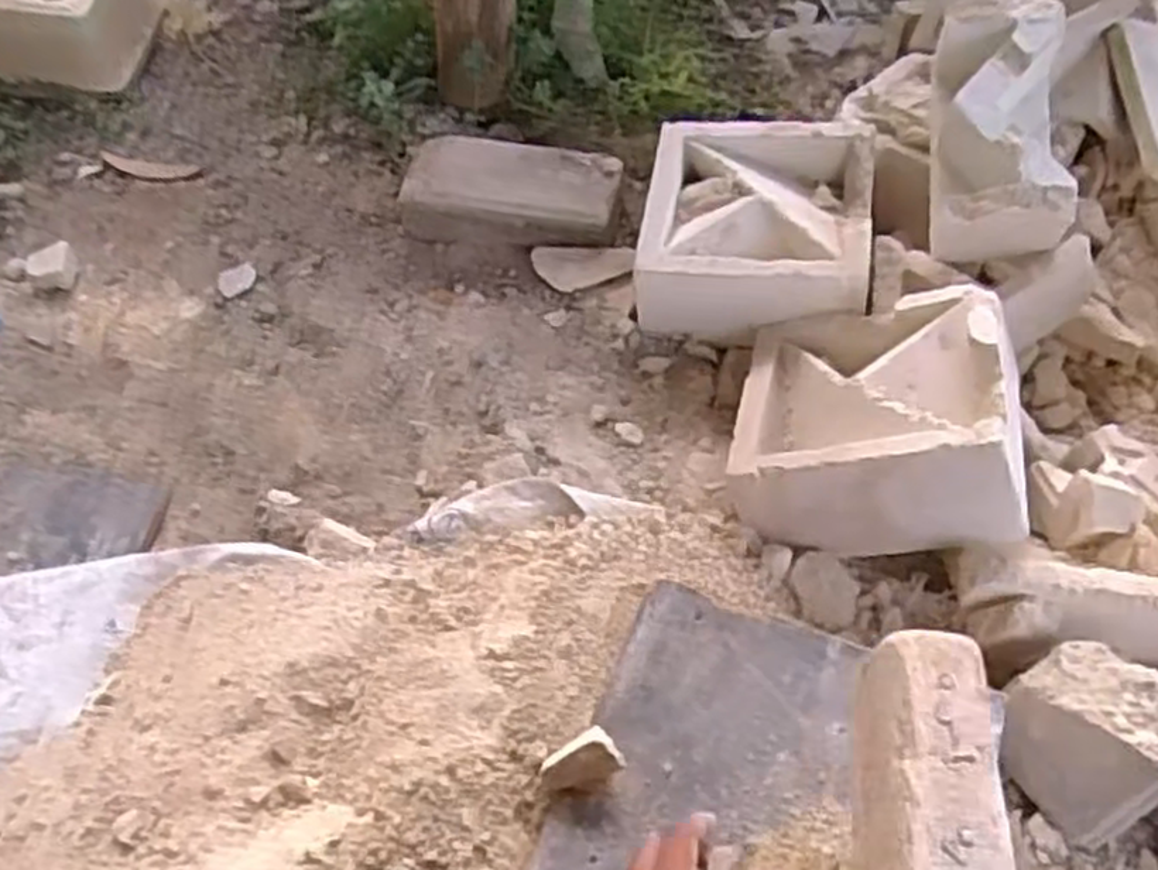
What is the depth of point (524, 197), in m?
1.020
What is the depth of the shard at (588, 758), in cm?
62.5
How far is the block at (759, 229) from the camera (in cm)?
96.6
